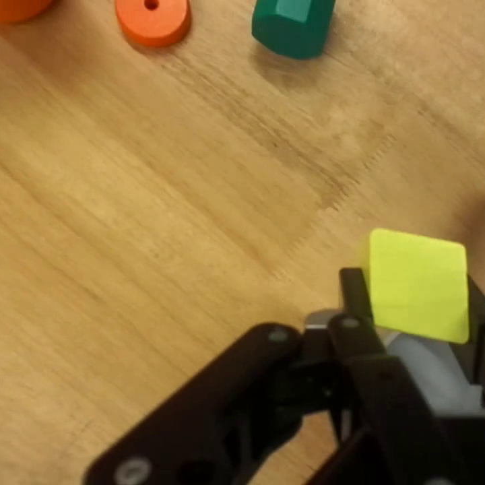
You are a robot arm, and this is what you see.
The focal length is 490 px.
Going left to right through the image, is the holed orange-red disc near (x=151, y=32) the first of the green block near (x=288, y=21) and the holed orange-red disc near (x=151, y=32) you would count?
yes
A tight bounding box around the holed orange-red disc near (x=151, y=32) must grow to also include the green block near (x=288, y=21). Which side edge has to be pushed outward, the left or right one?
right
Viewing this photo on a small screen that starts at the top and scrolls down, which of the yellow block near (x=414, y=265) or the green block near (x=288, y=21) comes into view last?
the yellow block
